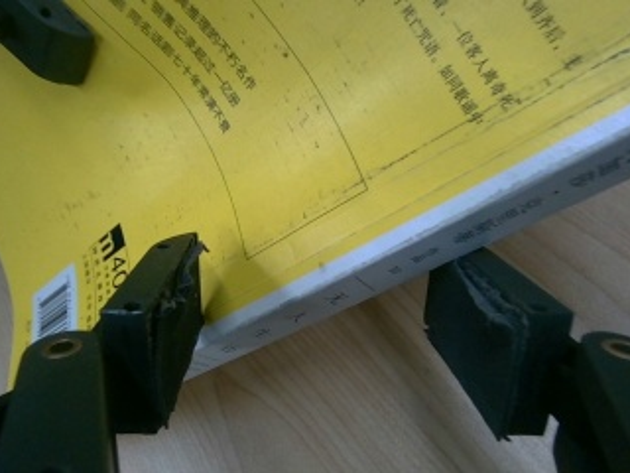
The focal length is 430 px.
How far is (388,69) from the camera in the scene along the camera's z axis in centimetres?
10.6

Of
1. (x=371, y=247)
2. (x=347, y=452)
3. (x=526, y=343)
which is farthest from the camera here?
(x=347, y=452)

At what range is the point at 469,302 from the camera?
7.9 centimetres

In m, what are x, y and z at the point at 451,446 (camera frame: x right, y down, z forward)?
(0.042, 0.065, 0.135)

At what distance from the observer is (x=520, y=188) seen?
0.282ft

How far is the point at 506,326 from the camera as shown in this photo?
0.071 meters

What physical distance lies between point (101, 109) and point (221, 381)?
0.349 feet

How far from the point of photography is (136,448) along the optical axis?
158 mm

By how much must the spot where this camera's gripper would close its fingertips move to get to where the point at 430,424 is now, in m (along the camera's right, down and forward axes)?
(0.038, 0.052, 0.027)

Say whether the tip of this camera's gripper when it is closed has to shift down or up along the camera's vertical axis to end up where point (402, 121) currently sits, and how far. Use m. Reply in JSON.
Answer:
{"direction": "up", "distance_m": 0.036}

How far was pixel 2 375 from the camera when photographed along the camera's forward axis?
0.613 feet

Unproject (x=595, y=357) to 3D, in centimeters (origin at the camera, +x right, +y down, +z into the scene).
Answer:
(4.1, 1.8, 6.6)

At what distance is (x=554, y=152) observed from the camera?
84 millimetres

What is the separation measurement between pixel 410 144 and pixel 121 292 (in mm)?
70

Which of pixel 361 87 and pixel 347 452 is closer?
pixel 361 87

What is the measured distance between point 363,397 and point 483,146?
94mm

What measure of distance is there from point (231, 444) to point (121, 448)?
47 millimetres

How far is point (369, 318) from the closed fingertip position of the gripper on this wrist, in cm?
5.5

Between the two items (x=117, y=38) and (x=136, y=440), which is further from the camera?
(x=136, y=440)

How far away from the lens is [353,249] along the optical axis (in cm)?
9.9

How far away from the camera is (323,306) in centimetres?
10.7

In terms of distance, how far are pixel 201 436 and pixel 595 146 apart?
148 mm

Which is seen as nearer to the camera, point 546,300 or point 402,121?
point 546,300

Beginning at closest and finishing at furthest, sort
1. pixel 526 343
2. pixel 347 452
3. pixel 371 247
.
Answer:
pixel 526 343
pixel 371 247
pixel 347 452

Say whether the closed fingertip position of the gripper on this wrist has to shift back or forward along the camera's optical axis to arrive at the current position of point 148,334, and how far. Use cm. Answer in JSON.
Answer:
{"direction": "back", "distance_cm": 4.4}

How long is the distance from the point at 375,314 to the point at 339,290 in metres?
0.060

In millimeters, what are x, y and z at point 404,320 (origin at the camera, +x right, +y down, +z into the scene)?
(32, 30, 156)
